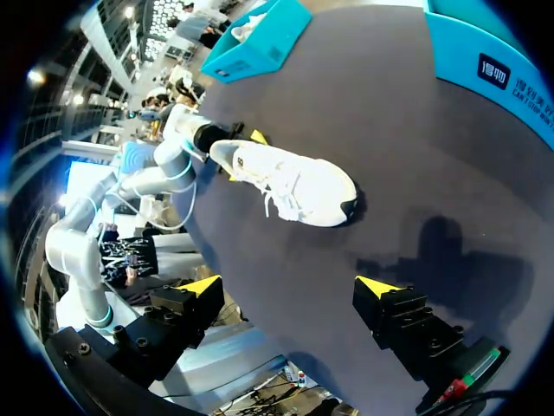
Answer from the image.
Work out how far the shoe at (312, 192) is from the camera's viewpoint.
23.9 cm
Before I do anything, I need to know how wide the shoe at (312, 192) is.
8.4 cm
